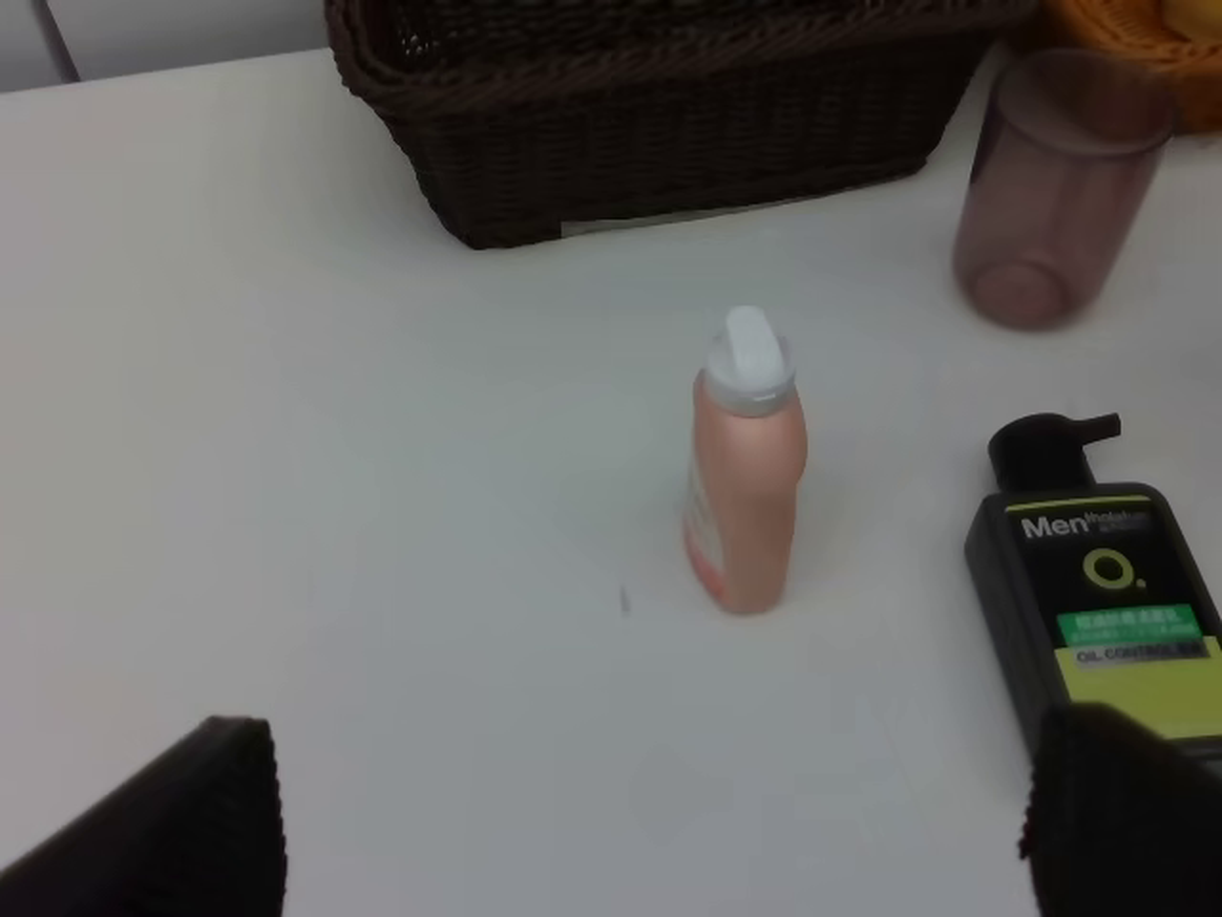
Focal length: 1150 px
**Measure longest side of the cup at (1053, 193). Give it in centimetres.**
11.1 cm

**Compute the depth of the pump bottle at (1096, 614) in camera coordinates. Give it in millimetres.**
371 mm

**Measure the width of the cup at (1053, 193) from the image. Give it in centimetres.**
6.3 cm

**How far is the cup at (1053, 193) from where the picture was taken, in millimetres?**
434 mm

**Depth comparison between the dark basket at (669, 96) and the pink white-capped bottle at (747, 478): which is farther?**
The dark basket

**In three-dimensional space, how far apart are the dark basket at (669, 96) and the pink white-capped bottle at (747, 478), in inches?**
7.7 in

